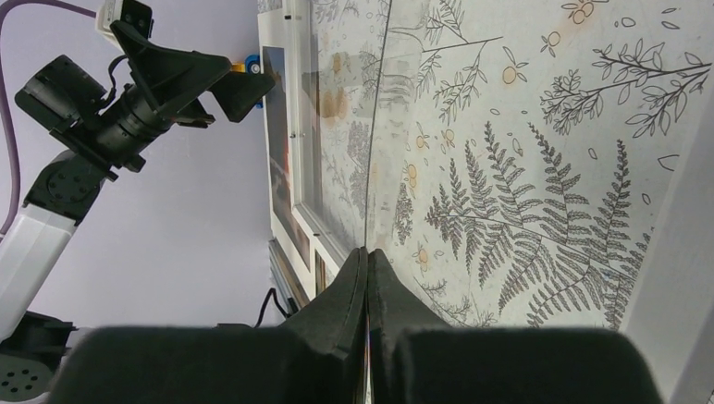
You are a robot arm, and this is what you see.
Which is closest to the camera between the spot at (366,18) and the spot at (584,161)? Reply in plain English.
The spot at (584,161) is nearer the lens.
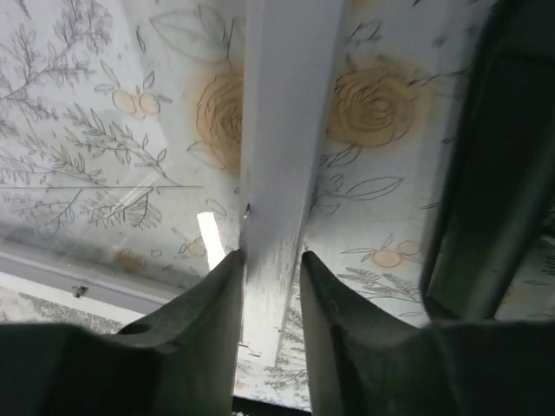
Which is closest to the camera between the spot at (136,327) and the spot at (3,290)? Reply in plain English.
The spot at (136,327) is nearer the lens.
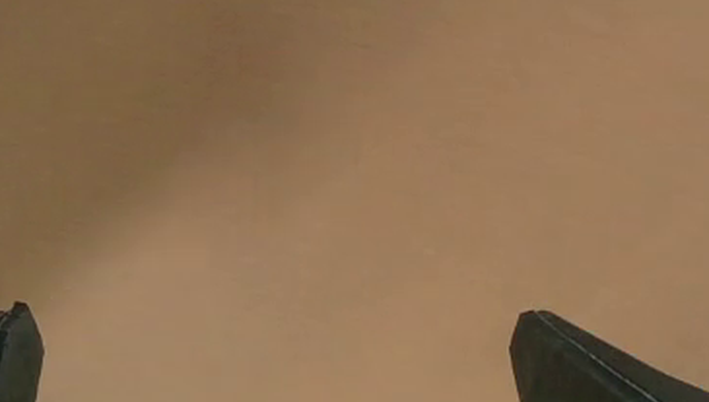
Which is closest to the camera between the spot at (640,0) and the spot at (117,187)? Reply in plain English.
The spot at (117,187) is nearer the lens.
